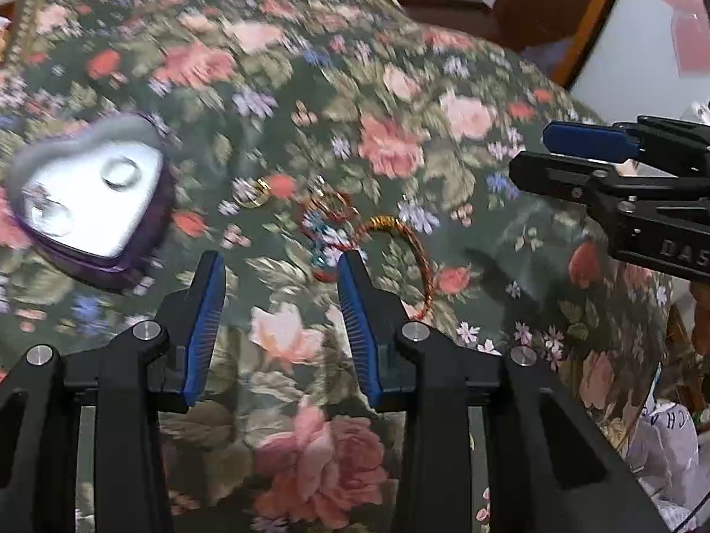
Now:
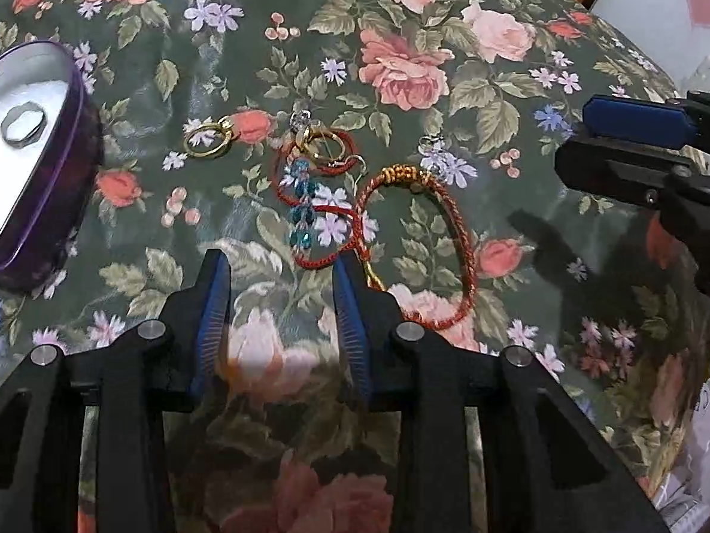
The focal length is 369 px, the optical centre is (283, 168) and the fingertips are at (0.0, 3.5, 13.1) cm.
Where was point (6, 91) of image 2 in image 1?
[98, 144]
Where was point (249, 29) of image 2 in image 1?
[281, 116]
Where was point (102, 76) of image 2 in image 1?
[173, 142]
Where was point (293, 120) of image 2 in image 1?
[310, 183]
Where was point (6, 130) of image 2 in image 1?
[106, 175]
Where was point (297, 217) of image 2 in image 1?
[314, 246]
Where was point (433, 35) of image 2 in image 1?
[416, 119]
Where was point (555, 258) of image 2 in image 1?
[497, 281]
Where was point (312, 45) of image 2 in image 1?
[325, 128]
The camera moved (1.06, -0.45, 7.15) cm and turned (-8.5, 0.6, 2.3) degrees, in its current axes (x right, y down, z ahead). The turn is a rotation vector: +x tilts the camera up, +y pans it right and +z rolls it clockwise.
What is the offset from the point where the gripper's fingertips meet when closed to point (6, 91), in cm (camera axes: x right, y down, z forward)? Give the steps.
Same point in image 1: (98, 144)
Lens distortion: too large to triangulate
Depth by eye ≈ 13.0 cm
Right of the camera ≈ -12.6 cm
Down from the camera ≈ -3.5 cm
Offset = (right, down, depth) - fingertips = (-12.6, -3.5, 13.0) - (0.0, 3.5, 13.1) = (-12.6, -7.0, -0.1) cm
Would closing now pinch that exact spot? no
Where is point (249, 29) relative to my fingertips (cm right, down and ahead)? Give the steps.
Same point in image 1: (281, 116)
Lens distortion: too large to triangulate
Depth by eye ≈ 17.5 cm
Right of the camera ≈ -1.7 cm
Down from the camera ≈ -7.0 cm
Offset = (right, down, depth) - fingertips = (-1.7, -7.0, 17.5) - (0.0, 3.5, 13.1) = (-1.7, -10.5, 4.4) cm
Would closing now pinch that exact spot? no
